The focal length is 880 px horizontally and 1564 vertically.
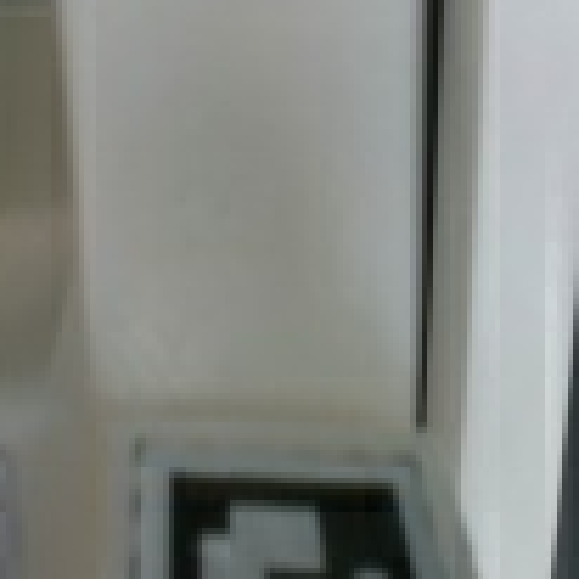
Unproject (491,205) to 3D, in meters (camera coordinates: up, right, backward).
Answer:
(0.009, 0.036, -0.158)

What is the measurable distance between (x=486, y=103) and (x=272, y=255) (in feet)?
0.267

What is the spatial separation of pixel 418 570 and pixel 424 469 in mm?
10

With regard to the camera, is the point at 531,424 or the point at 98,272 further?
the point at 531,424

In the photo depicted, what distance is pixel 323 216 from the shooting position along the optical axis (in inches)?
3.22

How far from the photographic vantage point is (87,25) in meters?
0.077

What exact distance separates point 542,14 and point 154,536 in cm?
10.1

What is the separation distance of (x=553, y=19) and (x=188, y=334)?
0.092 m

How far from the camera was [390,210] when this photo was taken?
3.25 inches

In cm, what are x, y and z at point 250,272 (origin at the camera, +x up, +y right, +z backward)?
(0.1, -0.4, -8.2)

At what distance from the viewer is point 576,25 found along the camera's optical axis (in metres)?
0.152

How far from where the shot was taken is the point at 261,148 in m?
0.080

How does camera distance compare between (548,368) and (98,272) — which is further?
(548,368)

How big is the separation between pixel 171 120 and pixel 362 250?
0.019 m

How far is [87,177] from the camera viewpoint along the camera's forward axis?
0.080m

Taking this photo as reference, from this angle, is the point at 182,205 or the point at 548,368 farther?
the point at 548,368

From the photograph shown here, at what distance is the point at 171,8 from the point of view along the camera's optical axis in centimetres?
7.7

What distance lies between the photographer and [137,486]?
7.8cm

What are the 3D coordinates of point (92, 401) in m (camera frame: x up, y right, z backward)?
(-0.006, -0.018, -0.084)

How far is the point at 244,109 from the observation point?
79 mm
